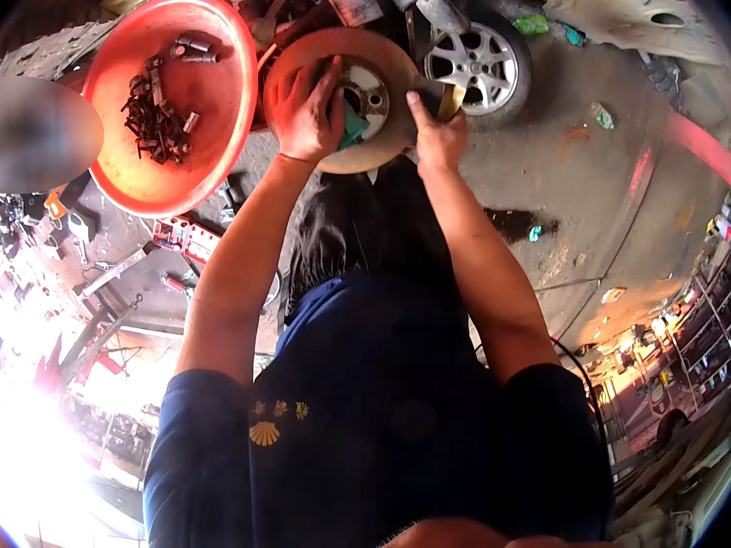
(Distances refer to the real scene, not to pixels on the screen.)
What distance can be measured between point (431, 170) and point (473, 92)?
80.6cm

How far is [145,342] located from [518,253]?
3.70 m

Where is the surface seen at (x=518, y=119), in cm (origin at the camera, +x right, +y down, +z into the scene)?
(67.2, -67.1, 95.4)

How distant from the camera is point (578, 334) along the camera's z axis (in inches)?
95.11

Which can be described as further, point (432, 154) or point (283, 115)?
point (432, 154)

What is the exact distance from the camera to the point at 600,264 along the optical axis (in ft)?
5.58

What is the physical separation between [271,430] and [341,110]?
389 millimetres

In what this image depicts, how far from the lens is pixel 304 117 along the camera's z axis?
1.046 feet

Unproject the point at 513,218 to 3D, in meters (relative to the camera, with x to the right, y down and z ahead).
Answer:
(0.861, -0.318, 1.446)

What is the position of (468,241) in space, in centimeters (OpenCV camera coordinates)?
(14.2, -4.5, 36.7)

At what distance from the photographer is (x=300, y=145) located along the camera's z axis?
353mm

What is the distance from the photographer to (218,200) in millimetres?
1298

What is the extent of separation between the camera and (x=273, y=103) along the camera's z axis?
331 mm

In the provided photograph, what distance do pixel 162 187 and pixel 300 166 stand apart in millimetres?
270

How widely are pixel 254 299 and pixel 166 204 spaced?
8.63 inches

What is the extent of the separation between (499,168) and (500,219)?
1.135ft

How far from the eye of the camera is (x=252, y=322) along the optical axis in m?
0.34

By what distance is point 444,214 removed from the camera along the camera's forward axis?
0.39 metres

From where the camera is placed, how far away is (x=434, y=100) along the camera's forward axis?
0.36 m

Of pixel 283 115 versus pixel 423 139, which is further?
pixel 423 139
